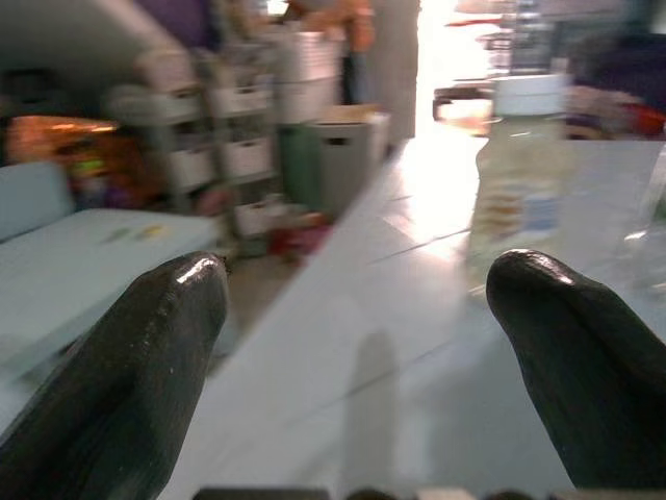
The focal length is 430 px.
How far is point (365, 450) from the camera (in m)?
0.186
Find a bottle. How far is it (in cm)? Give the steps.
Pixel: (523, 164)
Endpoints: (480, 180), (563, 189)
Size in pixels = sqrt((563 - 480)^2 + (189 - 180)^2) = 83 px
Real size: about 5.0 cm
Distance = focal length * real size / size in pixels = 430 * 5.0 / 83 = 25.9 cm
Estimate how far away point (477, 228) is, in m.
0.260
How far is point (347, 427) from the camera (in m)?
0.198
